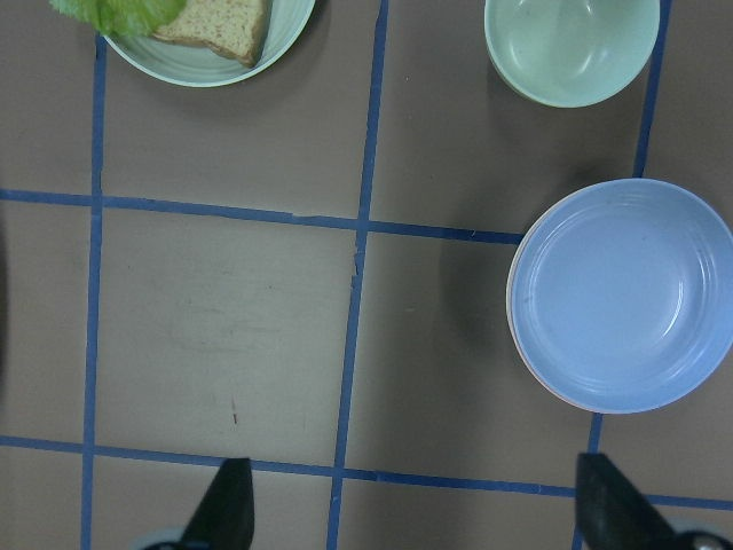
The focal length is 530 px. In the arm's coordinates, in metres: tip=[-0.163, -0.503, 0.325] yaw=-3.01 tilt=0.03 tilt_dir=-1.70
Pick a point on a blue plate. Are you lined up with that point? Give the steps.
Blue plate: at (620, 289)
Spot straight below the gripper: (383, 308)
Offset right in the image ~ 0.219 m
Offset up in the image ~ 0.013 m
Image right, in the arm's axes = (cos(yaw), sin(yaw)) = (cos(-3.01), sin(-3.01)) = (-0.991, -0.131)
Image up, in the arm's axes = (-sin(yaw), cos(yaw)) = (0.131, -0.991)
Move = offset right * image right + offset up * image up = 0.219 * (-0.991, -0.131) + 0.013 * (0.131, -0.991) = (-0.215, -0.042) m
Target = tip + move = (-0.163, -0.503) + (-0.215, -0.042) = (-0.378, -0.545) m
Distance to move = sqrt((-0.215)**2 + (-0.042)**2) = 0.219 m
Lined up (within 0.02 m)? 0.219 >= 0.02, so no
